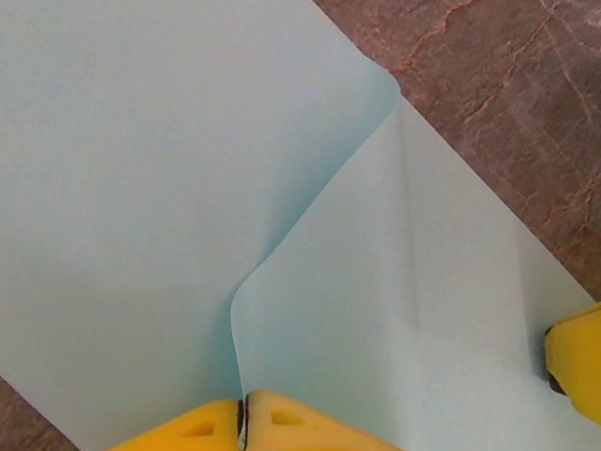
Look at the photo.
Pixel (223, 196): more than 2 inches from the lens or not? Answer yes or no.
yes

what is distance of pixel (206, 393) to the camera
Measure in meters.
Roughly 0.095 meters from the viewpoint.

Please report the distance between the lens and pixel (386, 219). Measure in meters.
It's 0.111 meters away.

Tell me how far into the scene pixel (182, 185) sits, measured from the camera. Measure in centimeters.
It's 9.8 centimeters away.

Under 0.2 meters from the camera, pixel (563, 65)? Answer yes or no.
yes

